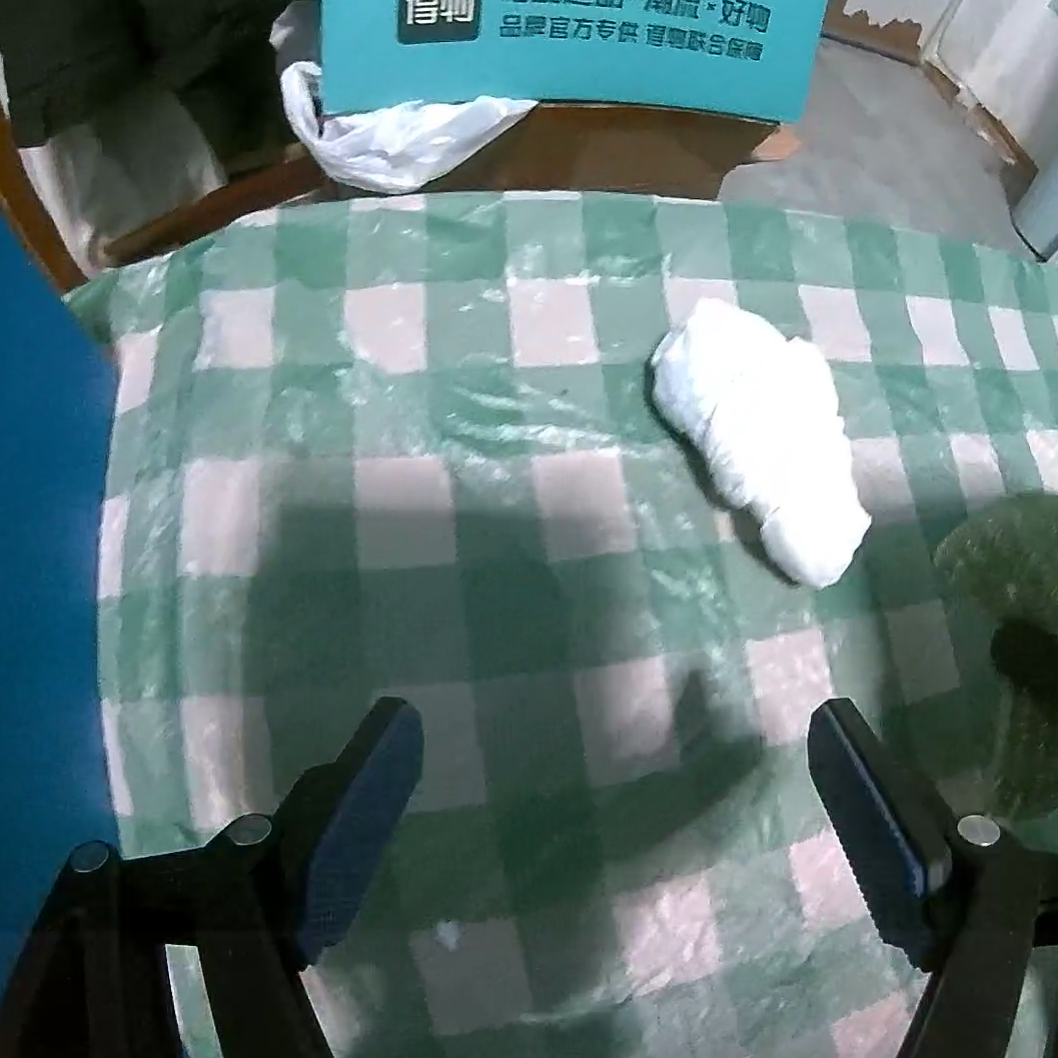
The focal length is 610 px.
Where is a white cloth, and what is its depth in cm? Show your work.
Location: (752, 396)
Edge pixels: (690, 316), (859, 542)
Size in the image = sqrt((859 - 690)^2 + (542 - 316)^2) = 282 px
Actual size ≈ 8.7 cm
Depth = focal length * actual size / size in the image = 610 * 8.7 / 282 = 18.8 cm
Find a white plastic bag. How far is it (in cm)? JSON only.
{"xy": [395, 148], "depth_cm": 31.0}
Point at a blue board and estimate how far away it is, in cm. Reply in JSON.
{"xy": [668, 30], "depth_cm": 30.1}
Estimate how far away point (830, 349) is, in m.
0.231
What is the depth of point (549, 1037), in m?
0.135
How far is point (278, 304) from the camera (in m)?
0.177
